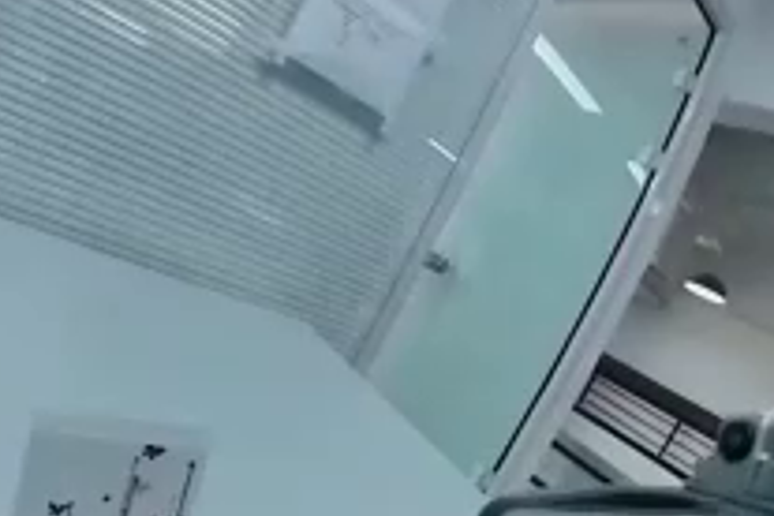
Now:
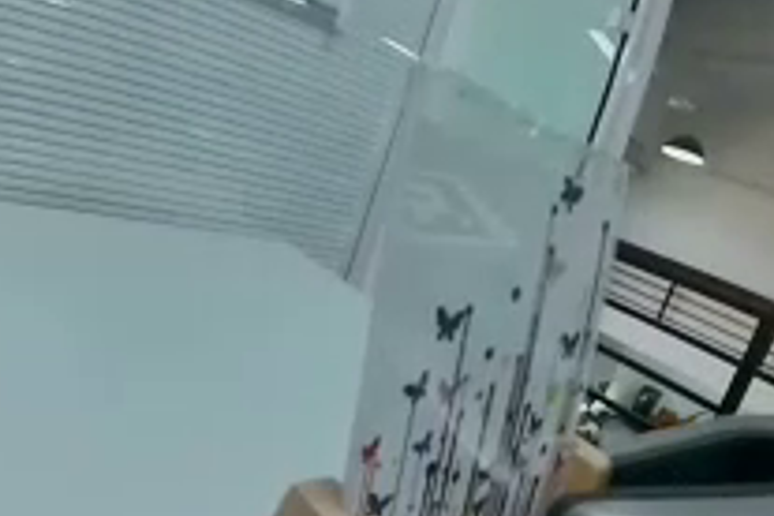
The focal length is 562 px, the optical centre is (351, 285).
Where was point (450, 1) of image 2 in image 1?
[490, 121]
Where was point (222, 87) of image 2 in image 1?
[270, 169]
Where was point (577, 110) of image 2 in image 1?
[601, 233]
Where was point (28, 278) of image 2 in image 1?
[69, 308]
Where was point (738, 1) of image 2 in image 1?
[770, 150]
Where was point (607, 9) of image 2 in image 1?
[641, 143]
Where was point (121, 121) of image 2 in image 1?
[174, 183]
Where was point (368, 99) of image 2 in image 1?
[401, 200]
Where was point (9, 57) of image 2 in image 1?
[86, 107]
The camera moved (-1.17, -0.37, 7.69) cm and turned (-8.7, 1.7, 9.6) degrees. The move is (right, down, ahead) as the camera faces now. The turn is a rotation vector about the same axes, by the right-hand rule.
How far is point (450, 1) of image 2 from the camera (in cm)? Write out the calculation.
In image 1: (490, 121)
Lens distortion: too large to triangulate
Depth ≈ 129.2 cm
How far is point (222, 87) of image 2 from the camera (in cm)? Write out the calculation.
In image 1: (270, 169)
Lens distortion: too large to triangulate
Depth ≈ 105.2 cm
